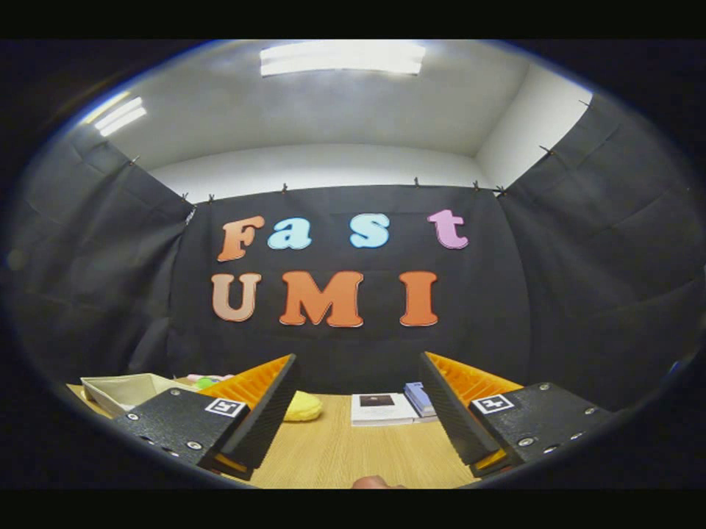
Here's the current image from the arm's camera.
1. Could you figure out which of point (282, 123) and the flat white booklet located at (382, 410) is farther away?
point (282, 123)
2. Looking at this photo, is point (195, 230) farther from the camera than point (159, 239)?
yes
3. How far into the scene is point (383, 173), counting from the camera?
2.02m
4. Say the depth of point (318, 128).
1.91m
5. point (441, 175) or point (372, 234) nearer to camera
point (372, 234)
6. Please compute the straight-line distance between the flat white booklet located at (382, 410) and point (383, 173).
2.05m
